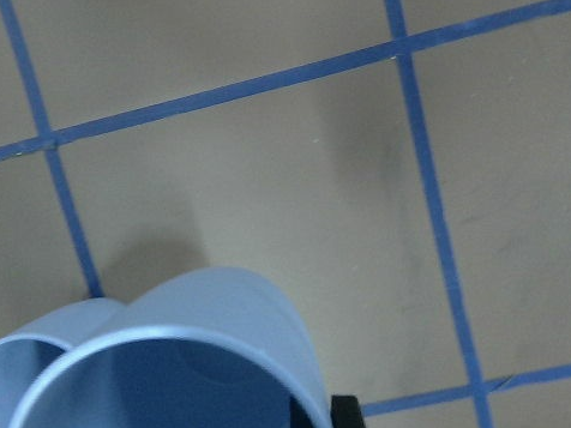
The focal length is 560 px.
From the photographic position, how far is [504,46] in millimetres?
345

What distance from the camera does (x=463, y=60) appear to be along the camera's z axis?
34.8 centimetres

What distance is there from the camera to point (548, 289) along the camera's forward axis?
0.367 meters

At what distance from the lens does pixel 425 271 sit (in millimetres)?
371

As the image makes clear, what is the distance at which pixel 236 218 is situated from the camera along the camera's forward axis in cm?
37.5

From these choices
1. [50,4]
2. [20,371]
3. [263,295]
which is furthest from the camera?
[50,4]

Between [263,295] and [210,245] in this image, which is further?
[210,245]

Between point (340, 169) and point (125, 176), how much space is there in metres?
0.144

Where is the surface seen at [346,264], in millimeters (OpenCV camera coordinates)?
(41, 34, 375)

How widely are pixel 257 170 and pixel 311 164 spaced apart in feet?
0.117

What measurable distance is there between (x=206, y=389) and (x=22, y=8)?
282mm

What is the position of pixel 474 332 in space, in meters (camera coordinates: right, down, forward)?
(0.128, 0.080, 0.376)

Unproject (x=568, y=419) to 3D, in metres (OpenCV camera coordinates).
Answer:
(0.195, 0.142, 0.381)

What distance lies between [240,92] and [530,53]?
181 millimetres

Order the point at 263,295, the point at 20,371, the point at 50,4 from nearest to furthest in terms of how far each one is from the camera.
the point at 263,295 < the point at 20,371 < the point at 50,4

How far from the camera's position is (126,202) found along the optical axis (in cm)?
37.9

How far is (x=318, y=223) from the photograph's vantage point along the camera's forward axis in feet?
1.219

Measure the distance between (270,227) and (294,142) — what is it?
0.193 feet

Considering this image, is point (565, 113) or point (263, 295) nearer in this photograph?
point (263, 295)

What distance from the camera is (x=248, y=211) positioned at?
374mm

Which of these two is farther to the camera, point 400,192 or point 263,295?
point 400,192

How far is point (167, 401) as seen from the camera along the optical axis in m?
0.213

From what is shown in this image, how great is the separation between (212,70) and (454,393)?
0.273 m
